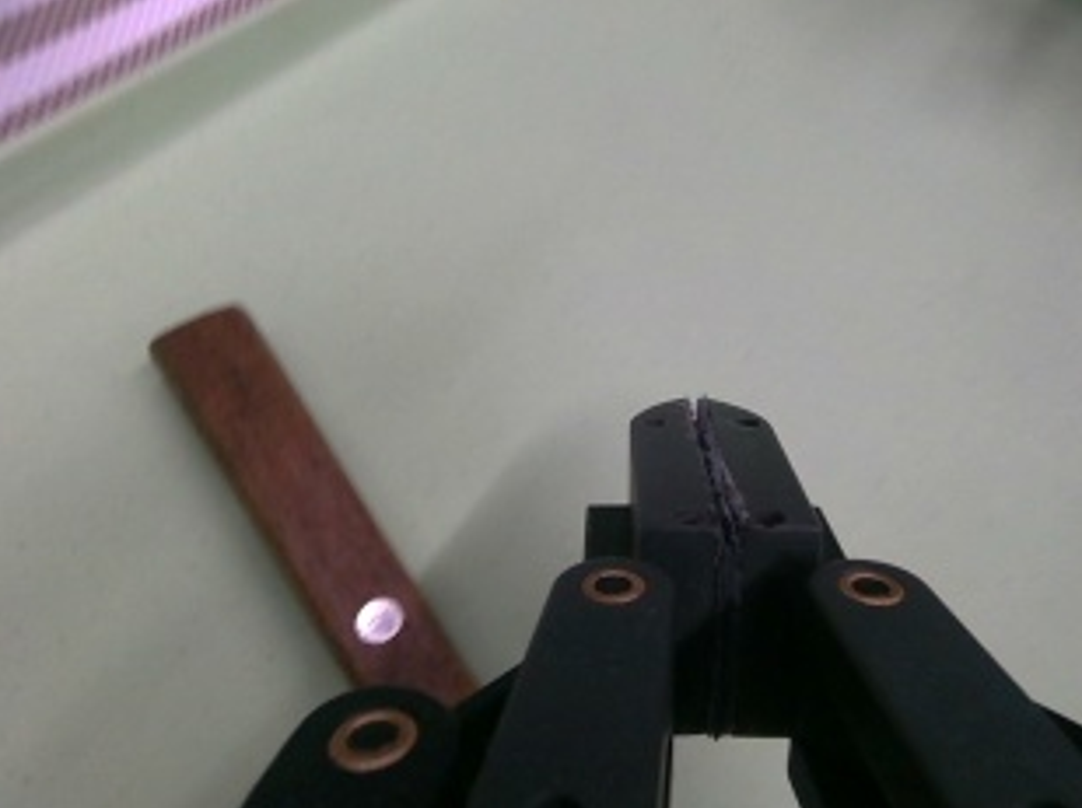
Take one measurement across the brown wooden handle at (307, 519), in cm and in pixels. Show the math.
Actual span ≈ 1.4 cm
Opposite edges: (271, 542), (354, 491)
Apparent span = √((354 - 271)² + (542 - 491)²) = 97 px
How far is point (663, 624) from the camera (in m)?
0.065
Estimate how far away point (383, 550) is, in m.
0.119
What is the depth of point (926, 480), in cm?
15.6
